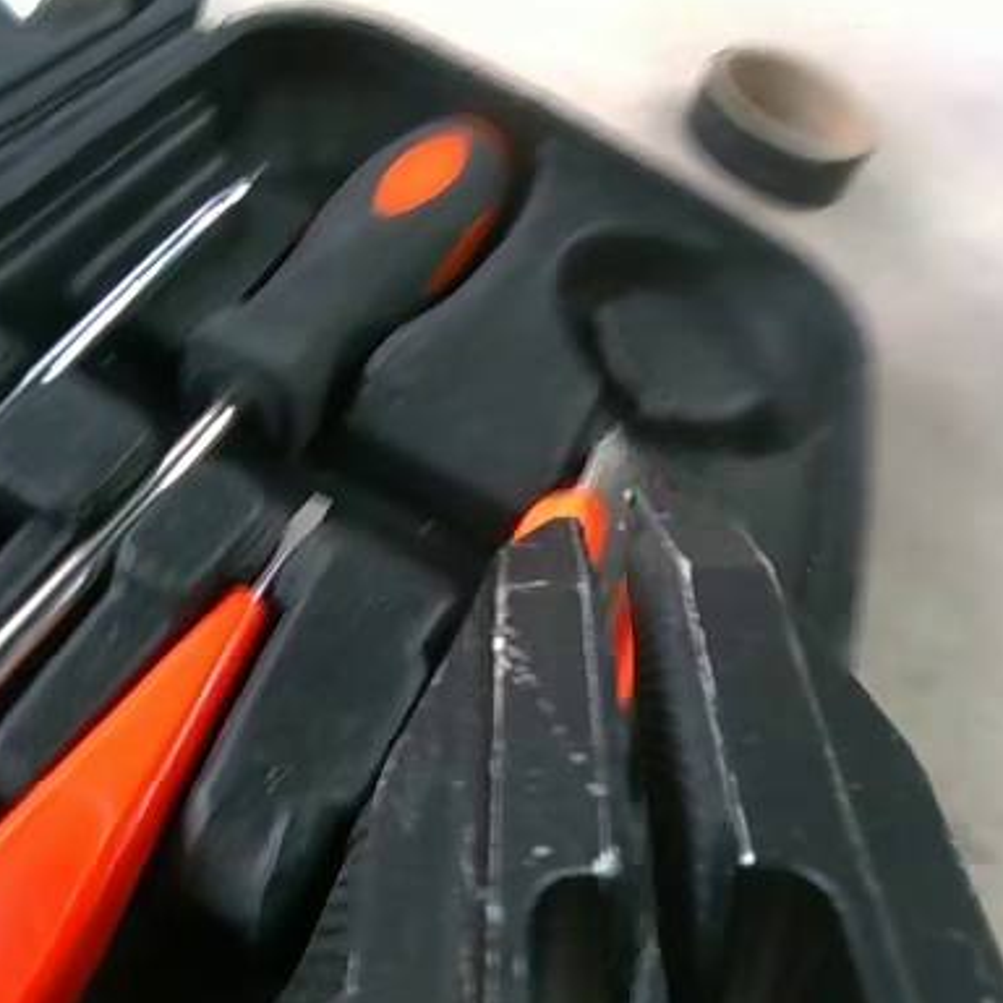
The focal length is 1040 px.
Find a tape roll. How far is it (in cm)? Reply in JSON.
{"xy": [771, 116], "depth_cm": 28.3}
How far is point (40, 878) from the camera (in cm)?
10.0
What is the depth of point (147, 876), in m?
0.110
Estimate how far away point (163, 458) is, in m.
0.139
